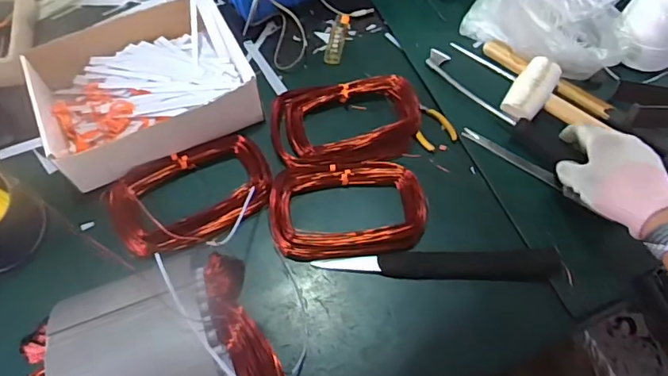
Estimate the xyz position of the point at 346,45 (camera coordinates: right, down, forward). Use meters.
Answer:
(0.018, -0.203, 0.712)

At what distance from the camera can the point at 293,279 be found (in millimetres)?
554

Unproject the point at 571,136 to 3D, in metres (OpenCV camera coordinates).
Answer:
(0.275, -0.059, 0.580)

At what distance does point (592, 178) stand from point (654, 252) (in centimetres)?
9.0

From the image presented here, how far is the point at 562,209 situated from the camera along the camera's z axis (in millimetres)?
583

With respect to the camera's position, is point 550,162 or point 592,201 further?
point 550,162

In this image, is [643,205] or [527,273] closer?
[643,205]

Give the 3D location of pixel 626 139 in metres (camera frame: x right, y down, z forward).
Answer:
(0.299, -0.050, 0.511)

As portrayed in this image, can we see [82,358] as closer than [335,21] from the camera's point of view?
Yes

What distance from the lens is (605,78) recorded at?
674mm

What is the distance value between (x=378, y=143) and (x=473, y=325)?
0.793 ft

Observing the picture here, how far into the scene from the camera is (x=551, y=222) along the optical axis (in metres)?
0.580

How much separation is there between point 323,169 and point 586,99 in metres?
0.346

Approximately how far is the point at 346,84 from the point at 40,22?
47.3 centimetres

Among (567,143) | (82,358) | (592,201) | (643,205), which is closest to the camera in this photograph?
(82,358)

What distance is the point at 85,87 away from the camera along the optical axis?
63.9cm

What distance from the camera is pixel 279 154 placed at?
0.621 meters

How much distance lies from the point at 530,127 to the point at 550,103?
48 mm

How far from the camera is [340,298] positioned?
550mm

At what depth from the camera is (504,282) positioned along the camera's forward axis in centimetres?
55.6

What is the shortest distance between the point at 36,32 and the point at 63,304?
1.819 ft

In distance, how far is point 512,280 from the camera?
0.557m

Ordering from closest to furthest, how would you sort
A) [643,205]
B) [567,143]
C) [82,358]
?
[82,358] < [643,205] < [567,143]
